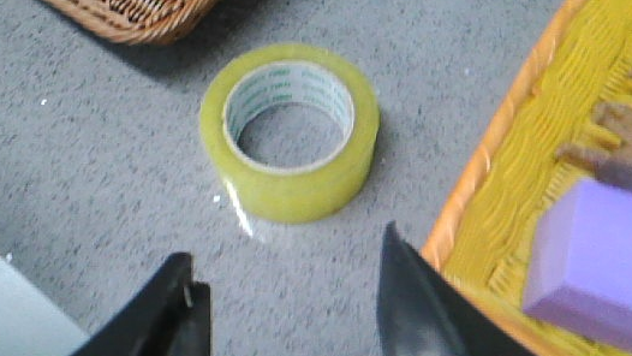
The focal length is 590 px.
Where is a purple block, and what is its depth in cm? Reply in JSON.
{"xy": [596, 284], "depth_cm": 27.3}
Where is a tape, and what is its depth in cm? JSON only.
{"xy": [273, 76], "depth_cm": 39.4}
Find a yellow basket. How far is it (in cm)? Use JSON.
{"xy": [579, 64], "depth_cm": 38.4}
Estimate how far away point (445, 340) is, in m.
0.078
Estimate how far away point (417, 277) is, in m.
0.096
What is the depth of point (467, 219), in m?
0.304
